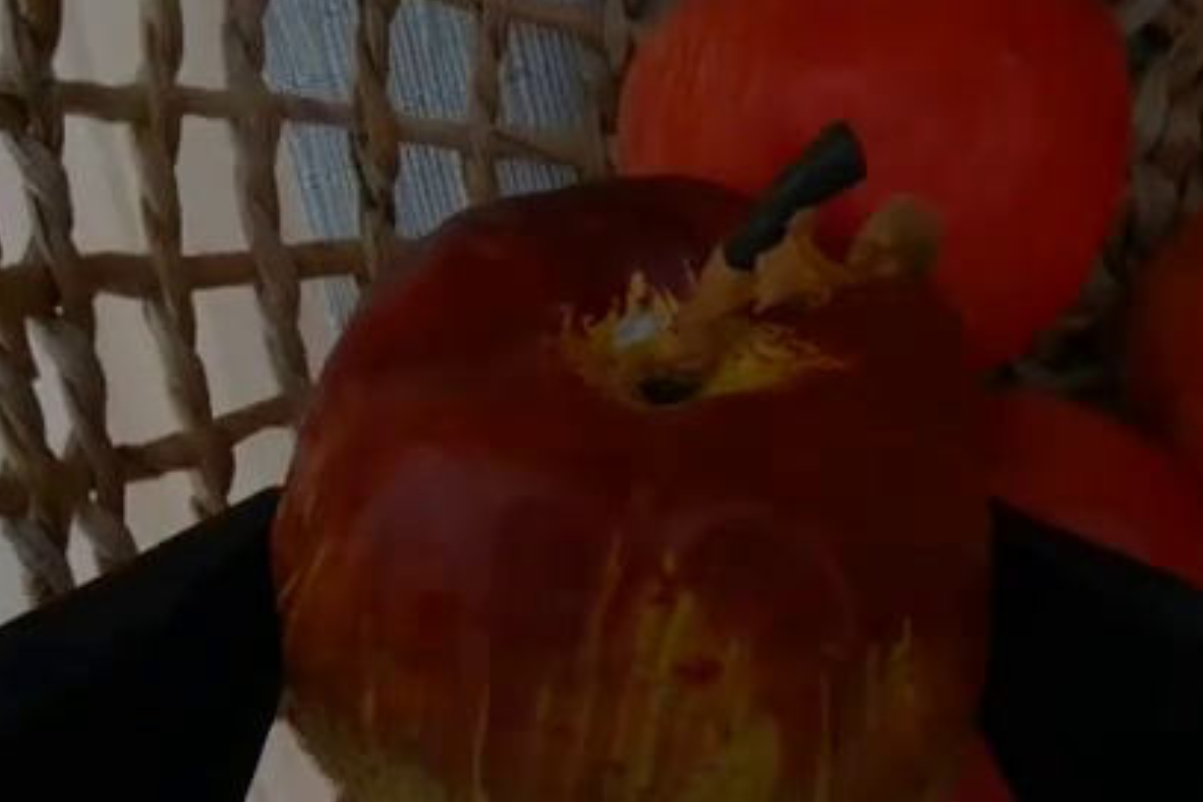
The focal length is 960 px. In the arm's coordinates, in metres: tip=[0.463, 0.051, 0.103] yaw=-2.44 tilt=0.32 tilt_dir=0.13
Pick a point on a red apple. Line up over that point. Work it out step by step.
Red apple: pixel (638, 585)
Going straight down, the gripper lands at: (632, 541)
Error right in the image ≈ 0.007 m
Error up in the image ≈ 0.006 m (measured in the arm's xy plane; from this camera angle, the point appears below the landing spot)
Image right, in the arm's axes = (cos(yaw), sin(yaw)) = (cos(-2.44), sin(-2.44)) = (-0.764, -0.645)
Image up, in the arm's axes = (-sin(yaw), cos(yaw)) = (0.645, -0.764)
Move = error right * image right + error up * image up = 0.007 * (-0.764, -0.645) + 0.006 * (0.645, -0.764) = (-0.001, -0.009) m
New position = tip + move = (0.463, 0.051) + (-0.001, -0.009) = (0.462, 0.042) m
Length of the move = sqrt((-0.001)^2 + (-0.009)^2) = 0.009 m
Lined up before the move (within 0.02 m)? 0.009 < 0.02, so yes
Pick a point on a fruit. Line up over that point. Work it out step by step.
Fruit: pixel (939, 42)
Going straight down, the gripper lands at: (632, 541)
Error right in the image ≈ 0.035 m
Error up in the image ≈ 0.060 m
Image right, in the arm's axes = (cos(yaw), sin(yaw)) = (cos(-2.44), sin(-2.44)) = (-0.764, -0.645)
Image up, in the arm's axes = (-sin(yaw), cos(yaw)) = (0.645, -0.764)
Move = error right * image right + error up * image up = 0.035 * (-0.764, -0.645) + 0.060 * (0.645, -0.764) = (0.012, -0.068) m
New position = tip + move = (0.463, 0.051) + (0.012, -0.068) = (0.475, -0.017) m
Length of the move = sqrt(0.012^2 + (-0.068)^2) = 0.069 m
Lined up before the move (within 0.02 m)? 0.069 >= 0.02, so no
